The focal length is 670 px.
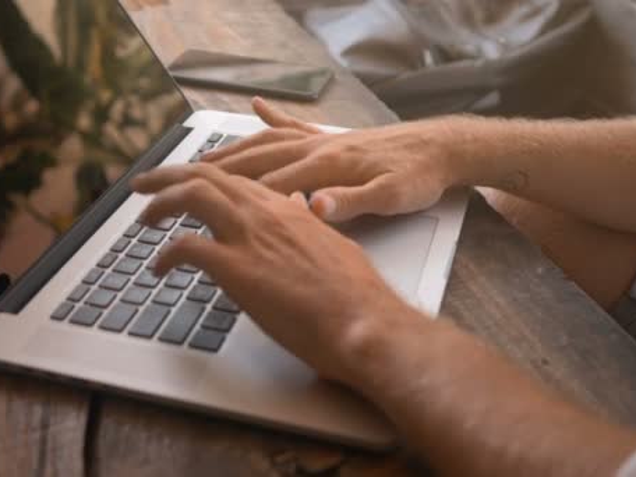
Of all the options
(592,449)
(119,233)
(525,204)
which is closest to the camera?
(592,449)

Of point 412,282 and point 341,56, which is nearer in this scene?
point 412,282

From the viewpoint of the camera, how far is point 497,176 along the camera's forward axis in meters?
0.66

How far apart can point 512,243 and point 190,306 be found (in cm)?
31

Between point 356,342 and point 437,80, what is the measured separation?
1025 mm

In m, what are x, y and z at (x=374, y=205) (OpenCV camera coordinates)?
(0.05, -0.03, 0.60)

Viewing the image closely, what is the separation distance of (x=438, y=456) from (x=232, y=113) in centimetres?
51

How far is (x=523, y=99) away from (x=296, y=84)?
85 cm

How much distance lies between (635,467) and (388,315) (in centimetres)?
17

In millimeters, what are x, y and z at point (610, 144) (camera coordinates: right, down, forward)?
(293, -95, 674)

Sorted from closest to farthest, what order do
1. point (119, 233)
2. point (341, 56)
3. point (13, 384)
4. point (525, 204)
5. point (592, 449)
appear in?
1. point (592, 449)
2. point (13, 384)
3. point (119, 233)
4. point (525, 204)
5. point (341, 56)

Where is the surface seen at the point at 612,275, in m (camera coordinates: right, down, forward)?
(0.30, 0.04, 0.69)

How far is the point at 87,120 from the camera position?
0.66 m

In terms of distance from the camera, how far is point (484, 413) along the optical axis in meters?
0.41

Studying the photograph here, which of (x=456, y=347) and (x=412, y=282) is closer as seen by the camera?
(x=456, y=347)

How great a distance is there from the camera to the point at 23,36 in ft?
2.03

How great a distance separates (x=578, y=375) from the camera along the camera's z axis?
1.68 feet

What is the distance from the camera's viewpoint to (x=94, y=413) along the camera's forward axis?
0.47 meters

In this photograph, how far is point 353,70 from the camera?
1.33 m

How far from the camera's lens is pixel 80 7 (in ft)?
2.24

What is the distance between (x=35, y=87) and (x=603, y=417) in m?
0.55

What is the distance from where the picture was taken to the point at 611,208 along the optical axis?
0.65 meters
